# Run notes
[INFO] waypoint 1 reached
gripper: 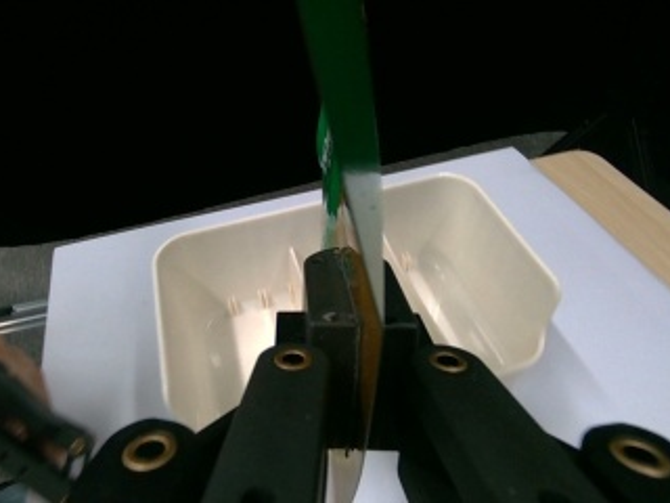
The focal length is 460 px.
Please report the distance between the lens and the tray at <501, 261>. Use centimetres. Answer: About 32.7 cm
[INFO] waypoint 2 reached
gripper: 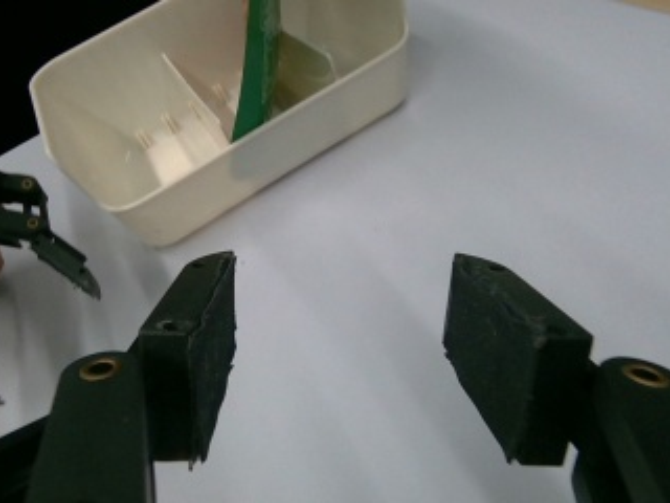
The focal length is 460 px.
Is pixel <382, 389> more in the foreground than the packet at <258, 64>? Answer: Yes
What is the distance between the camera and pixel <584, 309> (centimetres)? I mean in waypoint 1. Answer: About 38.3 cm
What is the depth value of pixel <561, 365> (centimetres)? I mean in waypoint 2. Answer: About 7.2 cm
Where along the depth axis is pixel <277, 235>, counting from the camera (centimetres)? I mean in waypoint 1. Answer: About 33.3 cm
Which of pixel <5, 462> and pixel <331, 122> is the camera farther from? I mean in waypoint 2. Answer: Pixel <331, 122>
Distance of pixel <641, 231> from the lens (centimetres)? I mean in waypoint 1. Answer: About 48.0 cm
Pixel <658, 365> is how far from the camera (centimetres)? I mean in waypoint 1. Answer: About 34.7 cm
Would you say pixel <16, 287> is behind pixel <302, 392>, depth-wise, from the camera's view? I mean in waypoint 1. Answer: Yes
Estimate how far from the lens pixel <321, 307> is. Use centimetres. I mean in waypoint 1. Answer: About 8.4 cm
